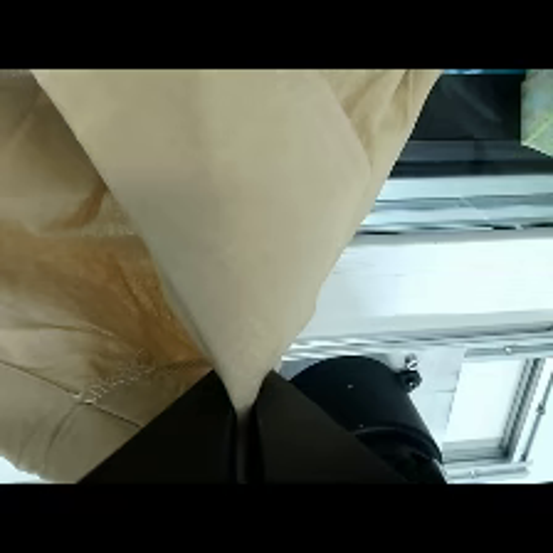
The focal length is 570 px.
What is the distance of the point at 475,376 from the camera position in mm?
456

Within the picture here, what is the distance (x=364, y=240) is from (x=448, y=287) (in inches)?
3.04

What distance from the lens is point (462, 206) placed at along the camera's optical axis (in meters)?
0.382

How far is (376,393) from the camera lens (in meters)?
0.394

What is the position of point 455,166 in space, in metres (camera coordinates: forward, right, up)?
(0.368, 0.140, 0.091)

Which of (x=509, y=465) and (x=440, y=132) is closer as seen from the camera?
(x=440, y=132)

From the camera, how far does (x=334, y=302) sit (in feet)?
1.321

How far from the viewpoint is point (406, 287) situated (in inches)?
15.92

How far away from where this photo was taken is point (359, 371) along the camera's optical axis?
1.357 ft

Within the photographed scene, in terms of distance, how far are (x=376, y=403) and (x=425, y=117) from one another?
7.38 inches

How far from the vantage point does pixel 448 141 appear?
36.0 centimetres

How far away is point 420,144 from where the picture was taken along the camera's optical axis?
358 millimetres

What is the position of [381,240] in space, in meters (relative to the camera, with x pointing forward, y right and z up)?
(0.385, 0.096, 0.045)

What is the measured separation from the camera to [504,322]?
0.431 metres

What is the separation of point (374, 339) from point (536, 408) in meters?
0.170

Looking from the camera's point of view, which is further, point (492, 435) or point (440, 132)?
point (492, 435)

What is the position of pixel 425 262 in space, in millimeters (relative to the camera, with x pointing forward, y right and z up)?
(397, 130, 31)

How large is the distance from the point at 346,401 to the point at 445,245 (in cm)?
12.8

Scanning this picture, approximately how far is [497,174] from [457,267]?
68mm

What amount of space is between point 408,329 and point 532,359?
0.115 m
